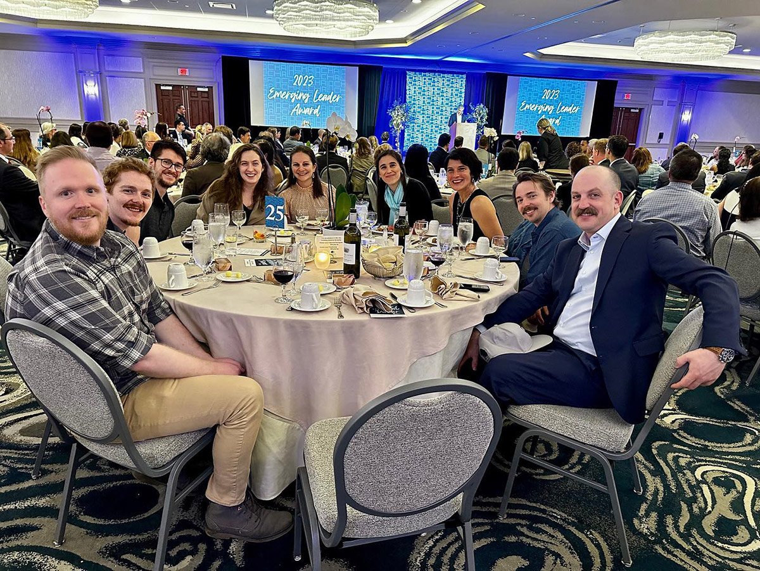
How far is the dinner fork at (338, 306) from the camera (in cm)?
204.5
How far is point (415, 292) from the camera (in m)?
2.068
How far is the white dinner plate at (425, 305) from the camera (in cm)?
207.4
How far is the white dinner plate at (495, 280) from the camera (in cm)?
246.9
